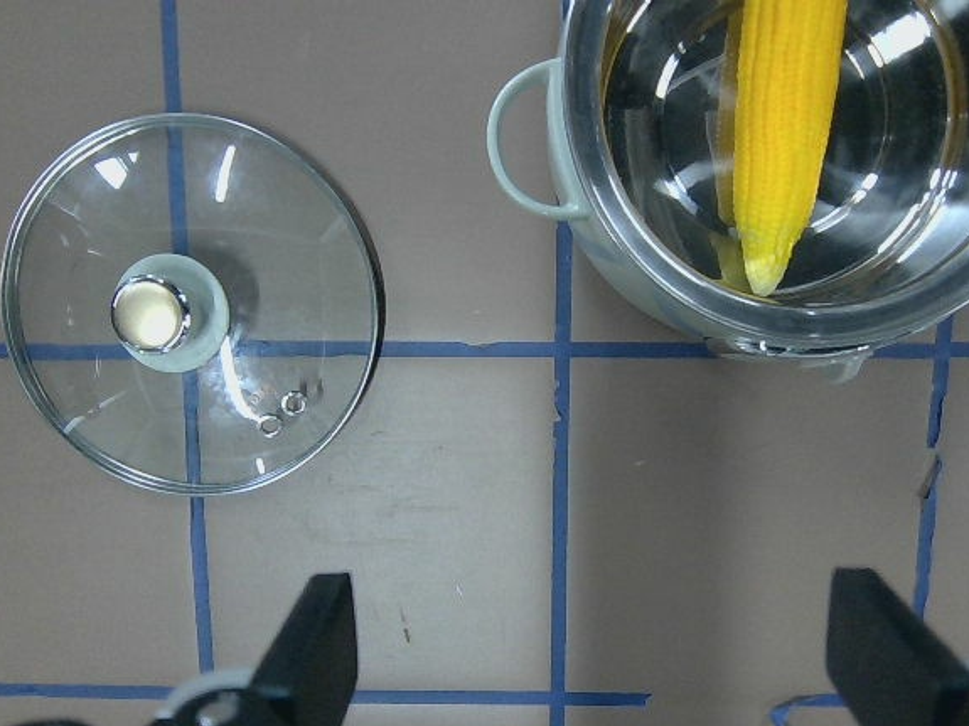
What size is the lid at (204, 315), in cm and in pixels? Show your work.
Physical size ≈ 22.7 cm
Edge pixels: (44, 175), (336, 431)
Apparent size = √((336 − 44)² + (431 − 175)²) = 388 px
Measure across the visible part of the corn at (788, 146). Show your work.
Physical size ≈ 4.3 cm
Edge pixels: (735, 141), (824, 150)
Apparent size = √((824 − 735)² + (150 − 141)²) = 89 px
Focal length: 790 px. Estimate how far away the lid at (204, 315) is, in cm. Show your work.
Distance = focal length × physical size / apparent size = 790 × 22.7 / 388 = 46.2 cm
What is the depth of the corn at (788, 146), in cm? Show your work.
Distance = focal length × physical size / apparent size = 790 × 4.3 / 89 = 38.2 cm
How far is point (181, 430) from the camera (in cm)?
48.7
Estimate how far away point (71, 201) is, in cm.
46.9
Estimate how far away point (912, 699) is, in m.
0.11
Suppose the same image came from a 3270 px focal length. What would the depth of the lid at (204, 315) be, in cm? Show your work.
Distance = focal length × physical size / apparent size = 3270 × 22.7 / 388 = 191.3 cm
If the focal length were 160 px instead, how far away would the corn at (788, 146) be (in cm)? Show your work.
Distance = focal length × physical size / apparent size = 160 × 4.3 / 89 = 7.7 cm
